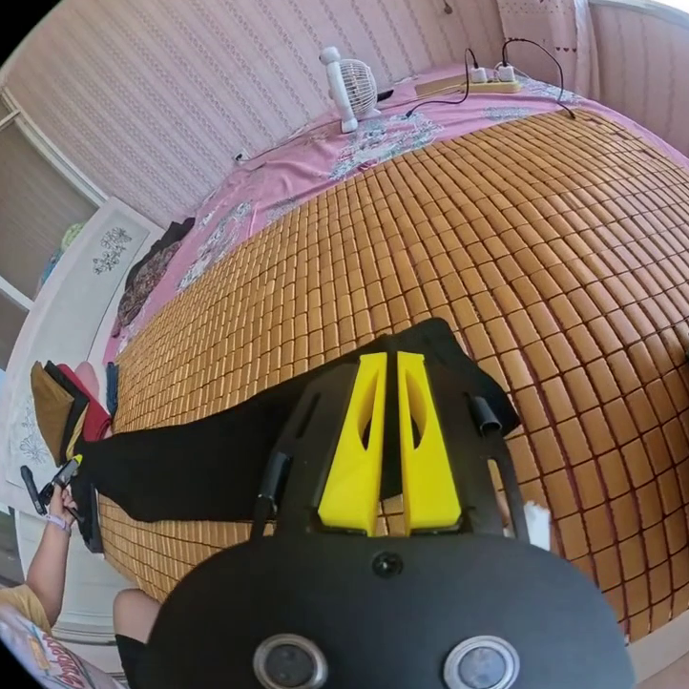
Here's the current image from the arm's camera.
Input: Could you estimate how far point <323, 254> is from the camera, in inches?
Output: That's 19.8in.
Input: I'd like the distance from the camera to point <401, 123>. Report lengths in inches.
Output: Roughly 27.0in.
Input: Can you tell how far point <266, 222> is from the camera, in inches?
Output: 29.0in from the camera.
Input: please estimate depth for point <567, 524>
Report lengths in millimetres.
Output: Point <567, 524> sits about 147mm away.
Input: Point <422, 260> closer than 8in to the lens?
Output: nope
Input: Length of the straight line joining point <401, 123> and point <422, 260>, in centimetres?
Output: My estimate is 67.6cm.
